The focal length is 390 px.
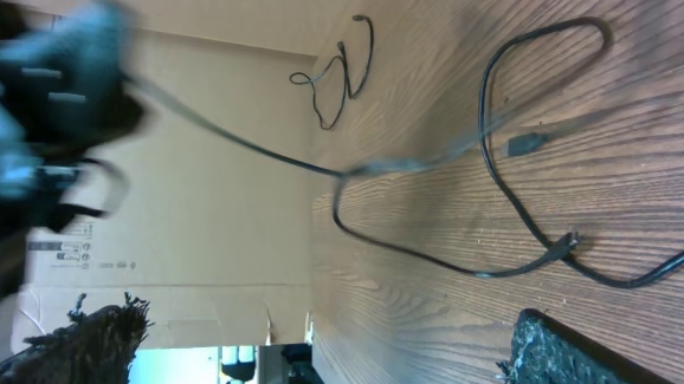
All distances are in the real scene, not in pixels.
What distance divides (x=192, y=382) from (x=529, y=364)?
11.974 feet

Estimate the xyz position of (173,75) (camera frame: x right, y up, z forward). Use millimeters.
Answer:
(-428, 297, 954)

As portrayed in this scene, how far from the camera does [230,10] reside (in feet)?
2.617

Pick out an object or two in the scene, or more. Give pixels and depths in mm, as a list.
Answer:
- brown cardboard wall [214,212]: 937 mm

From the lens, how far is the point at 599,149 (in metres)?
0.249

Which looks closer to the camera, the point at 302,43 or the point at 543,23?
the point at 543,23

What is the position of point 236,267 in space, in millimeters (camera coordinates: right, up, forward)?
(-260, -186, 936)

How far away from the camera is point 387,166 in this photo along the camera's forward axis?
56.5cm

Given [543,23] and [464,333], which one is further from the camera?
[464,333]

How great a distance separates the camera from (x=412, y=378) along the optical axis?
1.567ft

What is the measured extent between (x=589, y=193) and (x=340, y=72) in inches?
24.64

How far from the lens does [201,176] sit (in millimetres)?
939

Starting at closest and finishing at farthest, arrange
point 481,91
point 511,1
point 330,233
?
1. point 511,1
2. point 481,91
3. point 330,233

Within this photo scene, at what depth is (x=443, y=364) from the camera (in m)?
0.416

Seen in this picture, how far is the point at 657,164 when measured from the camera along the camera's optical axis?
0.217m

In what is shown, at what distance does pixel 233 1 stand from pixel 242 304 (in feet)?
2.241

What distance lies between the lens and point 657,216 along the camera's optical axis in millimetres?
216

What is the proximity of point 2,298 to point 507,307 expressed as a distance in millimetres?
428
